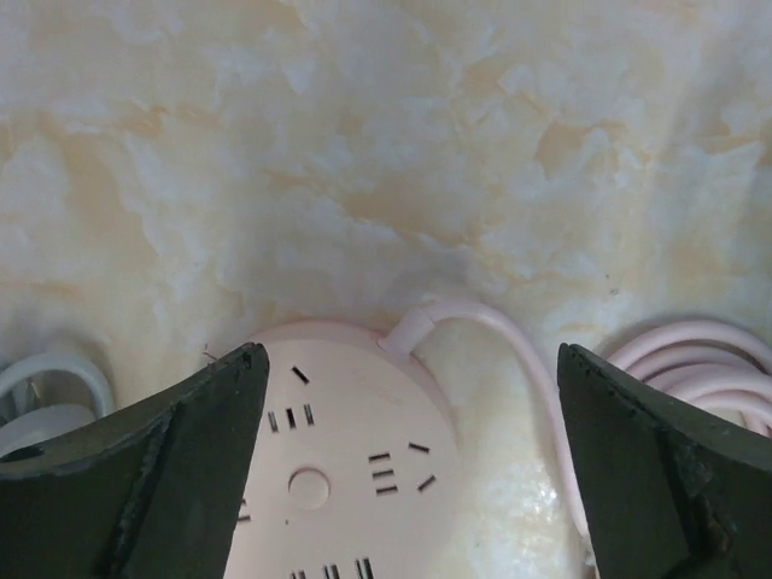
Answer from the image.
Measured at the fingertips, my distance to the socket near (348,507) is 67 mm.
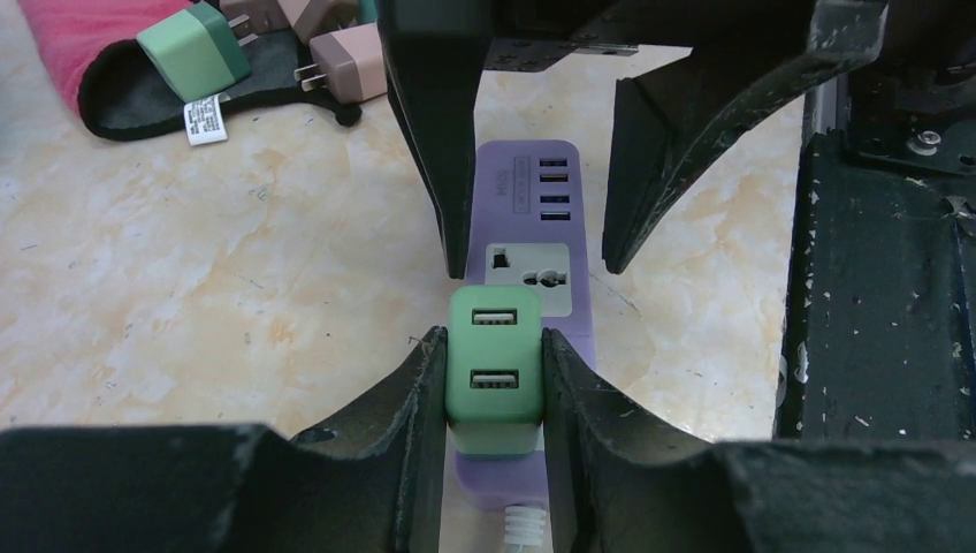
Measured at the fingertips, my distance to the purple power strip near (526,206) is 80 mm.
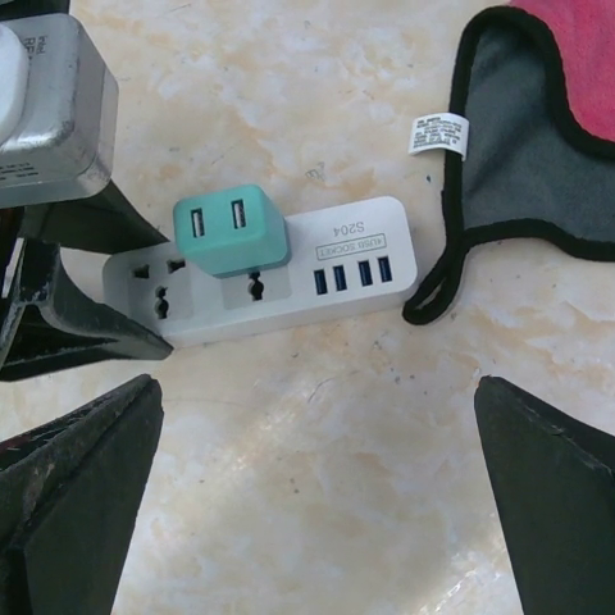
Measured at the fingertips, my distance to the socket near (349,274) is 122 mm.
